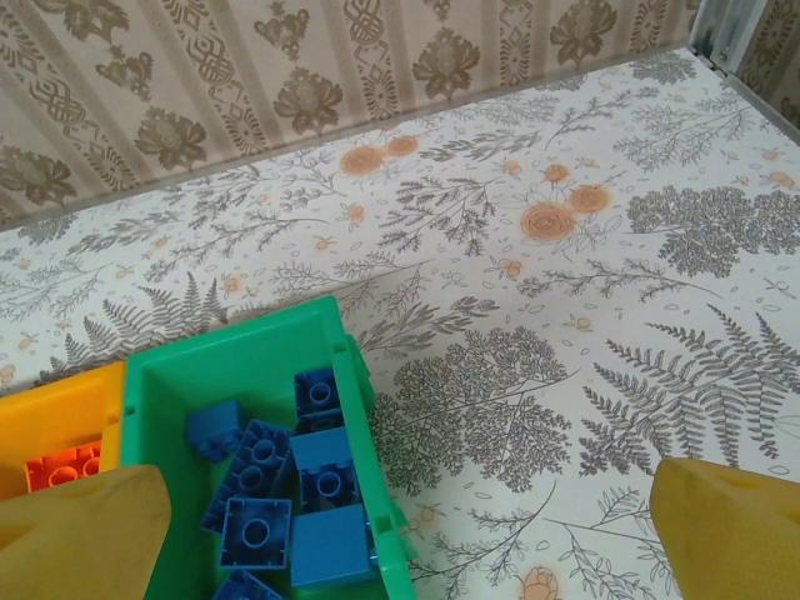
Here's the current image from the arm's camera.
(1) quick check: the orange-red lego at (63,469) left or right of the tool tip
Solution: left
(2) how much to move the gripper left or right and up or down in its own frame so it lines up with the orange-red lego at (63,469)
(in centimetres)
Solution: left 19.5 centimeters and down 13.3 centimeters
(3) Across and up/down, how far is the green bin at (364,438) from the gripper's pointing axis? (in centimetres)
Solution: left 1.8 centimeters and down 8.0 centimeters
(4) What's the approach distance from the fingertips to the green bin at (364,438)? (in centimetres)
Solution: roughly 10.6 centimeters
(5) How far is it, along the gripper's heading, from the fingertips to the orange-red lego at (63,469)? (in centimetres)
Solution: roughly 14.1 centimeters
